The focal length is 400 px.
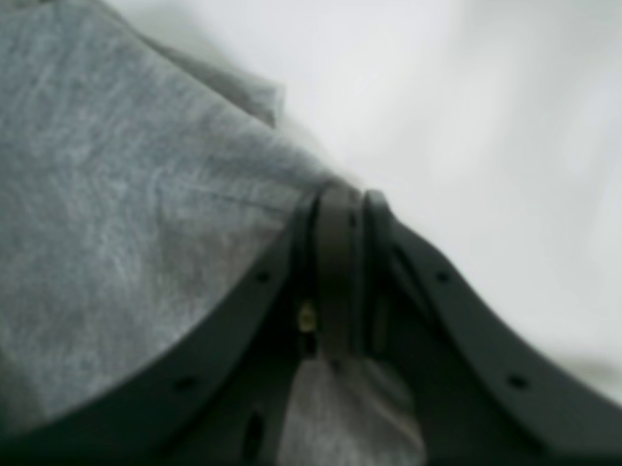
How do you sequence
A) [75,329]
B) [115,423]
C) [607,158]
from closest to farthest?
[115,423], [607,158], [75,329]

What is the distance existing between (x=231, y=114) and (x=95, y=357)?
0.283ft

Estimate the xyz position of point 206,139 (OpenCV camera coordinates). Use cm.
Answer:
(-2.9, -2.6, 11.7)

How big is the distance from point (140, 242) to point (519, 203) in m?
0.109

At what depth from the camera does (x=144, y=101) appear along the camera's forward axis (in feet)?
0.395

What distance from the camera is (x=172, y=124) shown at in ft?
0.391

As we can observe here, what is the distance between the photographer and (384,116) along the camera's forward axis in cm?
11.1

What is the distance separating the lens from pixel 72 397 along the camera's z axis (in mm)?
132

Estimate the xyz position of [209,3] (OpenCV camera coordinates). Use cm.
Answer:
(-3.1, -7.1, 12.8)

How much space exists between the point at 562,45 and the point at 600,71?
1.2cm

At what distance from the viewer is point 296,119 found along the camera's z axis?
11.7 centimetres

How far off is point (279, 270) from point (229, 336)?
0.021 metres

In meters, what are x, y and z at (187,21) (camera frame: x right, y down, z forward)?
(-0.038, -0.066, 0.130)

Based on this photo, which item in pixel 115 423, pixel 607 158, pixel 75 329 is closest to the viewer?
pixel 115 423

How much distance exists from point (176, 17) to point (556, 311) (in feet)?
0.465

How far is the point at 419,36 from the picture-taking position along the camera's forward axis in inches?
4.30

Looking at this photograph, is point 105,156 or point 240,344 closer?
point 240,344

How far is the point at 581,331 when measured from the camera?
0.311 ft

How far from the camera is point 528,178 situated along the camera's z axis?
0.327 ft

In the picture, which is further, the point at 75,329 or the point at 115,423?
the point at 75,329

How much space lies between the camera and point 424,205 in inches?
4.23

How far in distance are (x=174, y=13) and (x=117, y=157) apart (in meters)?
0.049

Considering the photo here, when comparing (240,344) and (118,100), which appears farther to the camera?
(118,100)
